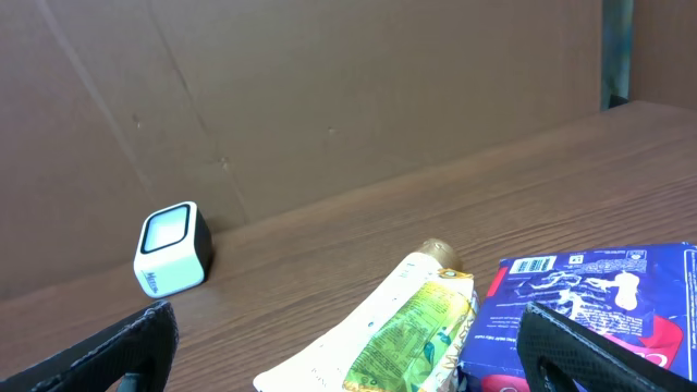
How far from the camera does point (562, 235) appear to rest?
14.63 inches

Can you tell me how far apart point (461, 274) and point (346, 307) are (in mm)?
138

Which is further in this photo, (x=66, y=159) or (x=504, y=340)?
(x=66, y=159)

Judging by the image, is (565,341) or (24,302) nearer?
(565,341)

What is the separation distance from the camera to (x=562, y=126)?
61.3 cm

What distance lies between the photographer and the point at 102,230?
2.114 ft

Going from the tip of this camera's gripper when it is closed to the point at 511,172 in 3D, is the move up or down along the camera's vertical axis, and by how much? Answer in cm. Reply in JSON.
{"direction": "up", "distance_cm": 6.7}

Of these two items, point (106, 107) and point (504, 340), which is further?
point (106, 107)

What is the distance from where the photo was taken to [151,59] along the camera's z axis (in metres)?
0.535

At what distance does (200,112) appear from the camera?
57.3cm

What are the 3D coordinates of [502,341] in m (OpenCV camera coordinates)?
(0.098, 0.092, 0.218)

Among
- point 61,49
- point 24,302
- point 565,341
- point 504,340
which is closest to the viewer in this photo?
point 565,341

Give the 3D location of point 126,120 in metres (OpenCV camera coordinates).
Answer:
(-0.355, -0.120, 0.569)

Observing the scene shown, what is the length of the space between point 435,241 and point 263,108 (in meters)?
0.367

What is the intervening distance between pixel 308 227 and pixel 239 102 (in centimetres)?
23.0

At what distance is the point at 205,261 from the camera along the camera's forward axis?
525mm

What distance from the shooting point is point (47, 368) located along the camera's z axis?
0.061 meters

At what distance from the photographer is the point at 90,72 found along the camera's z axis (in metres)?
0.536

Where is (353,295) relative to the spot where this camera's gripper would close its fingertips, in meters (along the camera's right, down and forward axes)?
(0.009, 0.077, 0.294)

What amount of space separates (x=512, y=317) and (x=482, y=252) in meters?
0.165

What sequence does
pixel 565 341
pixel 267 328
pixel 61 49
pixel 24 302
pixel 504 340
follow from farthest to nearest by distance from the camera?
pixel 24 302, pixel 61 49, pixel 267 328, pixel 504 340, pixel 565 341

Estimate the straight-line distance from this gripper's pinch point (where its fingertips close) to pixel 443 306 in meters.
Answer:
0.195

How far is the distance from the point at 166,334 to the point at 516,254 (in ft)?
1.178

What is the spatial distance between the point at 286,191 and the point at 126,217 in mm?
296

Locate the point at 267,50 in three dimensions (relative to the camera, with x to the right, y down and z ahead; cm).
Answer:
(-12.0, -22.1, 54.2)

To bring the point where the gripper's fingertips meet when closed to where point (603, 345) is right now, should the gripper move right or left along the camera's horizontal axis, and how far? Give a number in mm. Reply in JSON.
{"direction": "right", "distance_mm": 51}

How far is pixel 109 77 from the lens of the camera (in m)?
0.541
